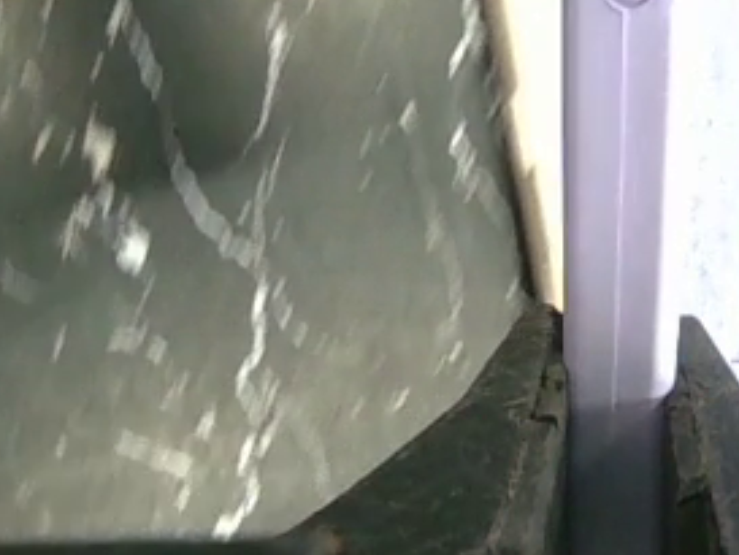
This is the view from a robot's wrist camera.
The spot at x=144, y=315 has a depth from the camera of 268mm.
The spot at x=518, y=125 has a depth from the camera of 290mm.
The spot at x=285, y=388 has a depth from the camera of 280mm.
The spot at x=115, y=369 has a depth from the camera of 267mm.
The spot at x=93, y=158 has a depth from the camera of 260mm.
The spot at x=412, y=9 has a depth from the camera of 281mm.
